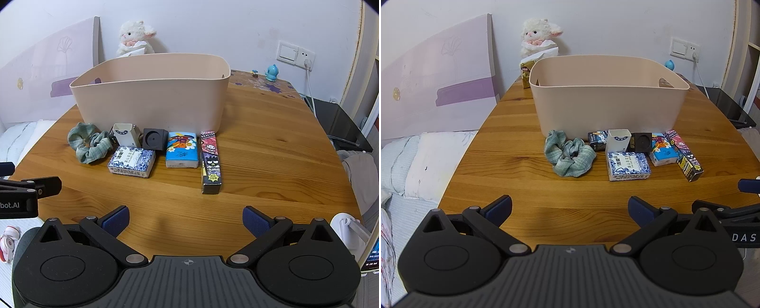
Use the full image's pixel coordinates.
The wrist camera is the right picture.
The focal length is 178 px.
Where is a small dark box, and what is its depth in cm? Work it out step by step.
Pixel: (598, 140)
Edges: (597, 131), (598, 151)
Apparent size = sqrt((598 - 597)^2 + (151 - 131)^2) = 20 px
Physical size: about 3.4 cm
Depth = focal length * physical size / apparent size = 178 * 3.4 / 20 = 30.3 cm
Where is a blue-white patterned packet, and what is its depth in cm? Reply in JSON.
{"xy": [628, 166], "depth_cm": 26.4}
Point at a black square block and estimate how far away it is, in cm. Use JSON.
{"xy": [640, 142], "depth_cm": 28.6}
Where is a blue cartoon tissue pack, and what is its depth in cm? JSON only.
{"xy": [664, 153], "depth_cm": 27.8}
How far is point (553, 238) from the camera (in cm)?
20.8
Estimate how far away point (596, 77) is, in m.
0.432
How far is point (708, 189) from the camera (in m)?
0.243
